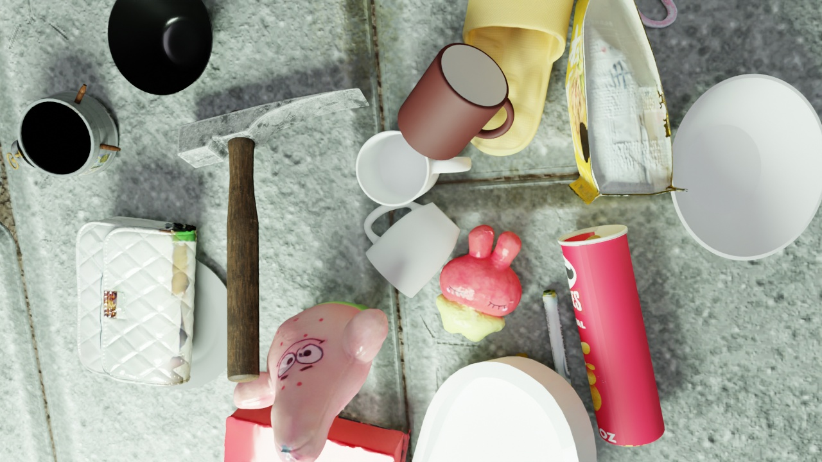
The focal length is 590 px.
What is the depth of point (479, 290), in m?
0.623
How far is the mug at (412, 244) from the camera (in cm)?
64.8
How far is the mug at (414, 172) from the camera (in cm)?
61.4
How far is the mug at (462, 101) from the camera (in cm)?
55.1
